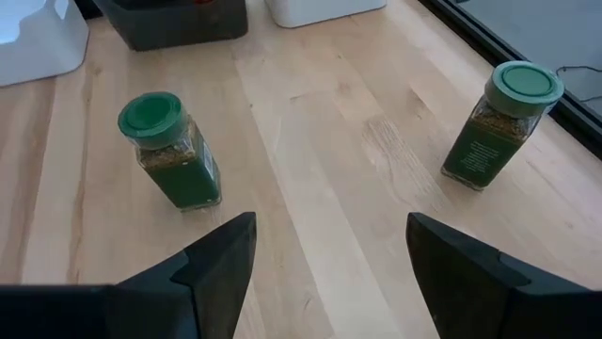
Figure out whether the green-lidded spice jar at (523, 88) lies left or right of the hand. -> right
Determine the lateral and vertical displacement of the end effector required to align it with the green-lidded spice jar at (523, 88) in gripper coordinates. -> 13.8 centimeters to the right, 3.7 centimeters up.
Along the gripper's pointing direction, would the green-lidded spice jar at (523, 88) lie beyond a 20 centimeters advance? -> No.
